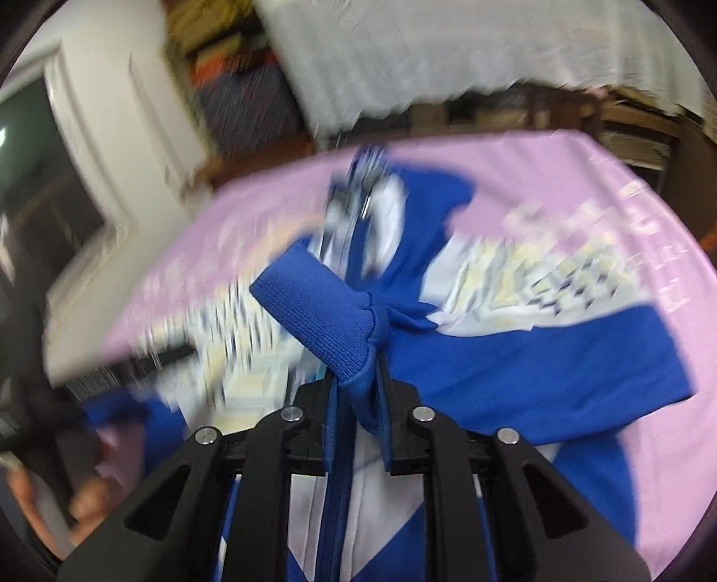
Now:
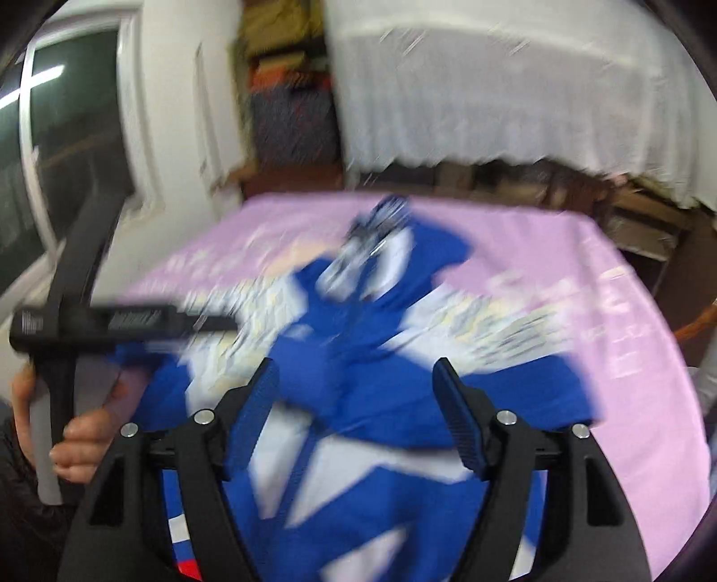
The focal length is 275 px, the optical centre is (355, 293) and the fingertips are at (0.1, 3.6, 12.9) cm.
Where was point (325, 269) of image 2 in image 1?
[305, 250]
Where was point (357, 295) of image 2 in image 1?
[357, 272]
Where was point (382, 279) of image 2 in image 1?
[383, 244]
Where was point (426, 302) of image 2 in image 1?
[443, 260]
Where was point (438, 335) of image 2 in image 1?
[471, 300]
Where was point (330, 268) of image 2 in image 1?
[312, 247]
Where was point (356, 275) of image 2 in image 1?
[346, 247]
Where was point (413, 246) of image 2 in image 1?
[406, 195]
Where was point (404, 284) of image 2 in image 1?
[410, 243]
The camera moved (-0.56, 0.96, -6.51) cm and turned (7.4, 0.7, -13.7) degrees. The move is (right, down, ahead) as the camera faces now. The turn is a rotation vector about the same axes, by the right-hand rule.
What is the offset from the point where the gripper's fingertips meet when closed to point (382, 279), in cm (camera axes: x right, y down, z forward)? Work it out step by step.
Same point in image 1: (383, 244)
Lens distortion: small
With the camera's turn undone = (383, 244) rotated by (-7.4, -0.7, 13.7) degrees = (386, 287)
Disparity in y = 287 - 279 = 8 px, too small to triangulate
Estimated depth ~ 28.9 cm
Right of the camera = (x - centre x) * depth / focal length = (382 - 355) * 28.9 / 275 = 2.8 cm
Down from the camera = (y - centre y) * depth / focal length = (279 - 293) * 28.9 / 275 = -1.5 cm
From the fingertips = (right, down, depth) - fingertips = (2.8, -1.5, 28.9) - (0.1, 3.6, 12.9) = (2.7, -5.1, 16.0) cm
Between the fingers? no
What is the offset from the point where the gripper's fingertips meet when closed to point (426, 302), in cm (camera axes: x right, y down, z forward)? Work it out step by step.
Same point in image 1: (443, 260)
Lens distortion: small
With the camera's turn undone = (443, 260) rotated by (-7.4, -0.7, 13.7) degrees = (440, 317)
Disparity in y = 317 - 302 = 15 px
Pixels from centre = 317 - 293 = 24 px
Depth = (focal length * move down - pixels from centre * move ahead) / disparity = (275 * 0.96 - 24 * (-6.51)) / 15 = (264 - (-156.24)) / 15 = 420.24 / 15 = 28.0 cm
Right of the camera ~ 7.4 cm
Down from the camera ~ 0.9 cm
From the fingertips = (right, down, depth) - fingertips = (7.4, 0.9, 28.0) - (0.1, 3.6, 12.9) = (7.3, -2.7, 15.1) cm
Between the fingers? no
